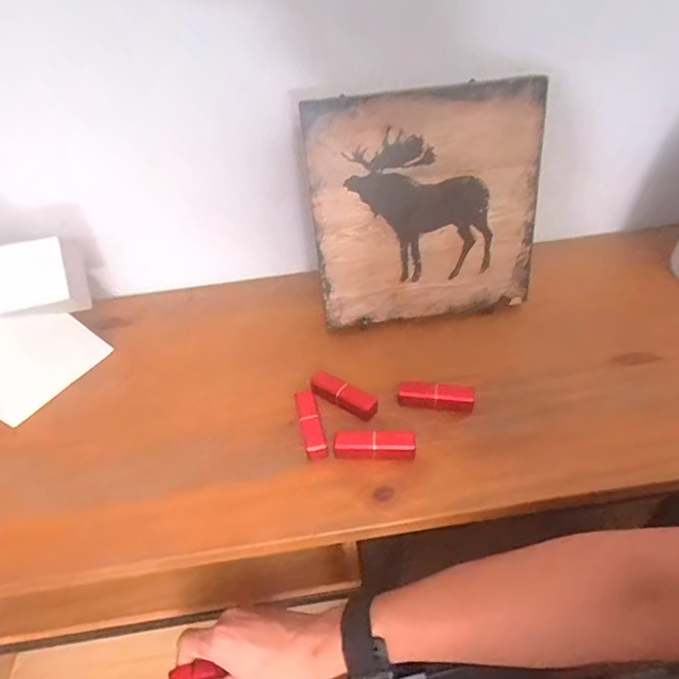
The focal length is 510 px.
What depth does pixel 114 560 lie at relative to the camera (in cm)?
43.4

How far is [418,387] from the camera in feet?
1.793

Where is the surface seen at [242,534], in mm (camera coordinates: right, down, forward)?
(-85, 171, 446)

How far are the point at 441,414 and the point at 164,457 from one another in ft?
0.947

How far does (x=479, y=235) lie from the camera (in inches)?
23.20

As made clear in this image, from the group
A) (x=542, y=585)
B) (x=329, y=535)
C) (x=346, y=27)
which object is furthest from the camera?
(x=346, y=27)

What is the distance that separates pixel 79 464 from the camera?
0.513m

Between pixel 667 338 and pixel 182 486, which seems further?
pixel 667 338

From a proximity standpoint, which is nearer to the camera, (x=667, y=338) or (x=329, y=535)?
(x=329, y=535)

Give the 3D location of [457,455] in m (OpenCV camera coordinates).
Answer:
(0.115, 0.113, 0.495)

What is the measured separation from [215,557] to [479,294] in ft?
1.368

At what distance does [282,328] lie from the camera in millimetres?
637

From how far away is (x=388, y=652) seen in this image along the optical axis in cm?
40.4

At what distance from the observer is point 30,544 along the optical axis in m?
0.447

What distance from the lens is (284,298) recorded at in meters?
0.677

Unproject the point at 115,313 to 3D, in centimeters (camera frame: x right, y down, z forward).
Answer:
(-31.3, -3.6, 71.2)

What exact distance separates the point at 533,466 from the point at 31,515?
0.469 meters

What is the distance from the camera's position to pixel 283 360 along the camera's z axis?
61.3 cm

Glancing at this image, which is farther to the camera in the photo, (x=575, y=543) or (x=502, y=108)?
(x=502, y=108)

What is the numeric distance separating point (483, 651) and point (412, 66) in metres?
0.663

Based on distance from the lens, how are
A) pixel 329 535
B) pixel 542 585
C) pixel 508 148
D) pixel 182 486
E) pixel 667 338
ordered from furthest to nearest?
pixel 667 338
pixel 508 148
pixel 182 486
pixel 329 535
pixel 542 585

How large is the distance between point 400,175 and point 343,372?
23.2 centimetres

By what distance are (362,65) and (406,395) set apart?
1.544 feet
